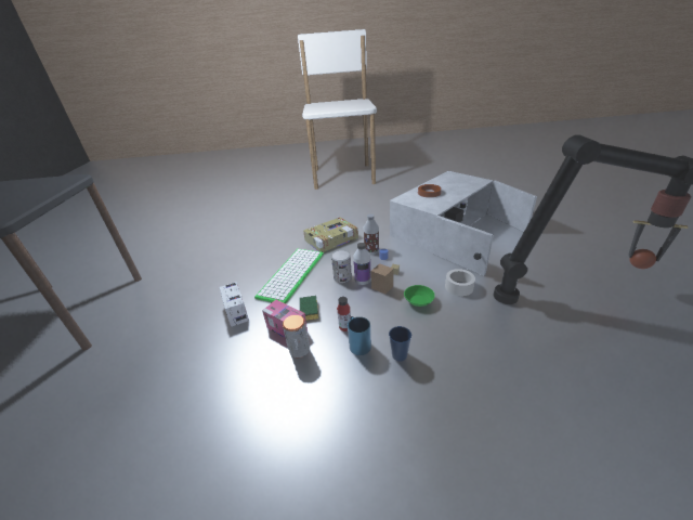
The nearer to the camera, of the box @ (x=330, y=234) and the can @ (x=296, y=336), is the can.
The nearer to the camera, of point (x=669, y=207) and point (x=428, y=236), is point (x=669, y=207).
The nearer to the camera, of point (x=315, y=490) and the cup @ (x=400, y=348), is point (x=315, y=490).
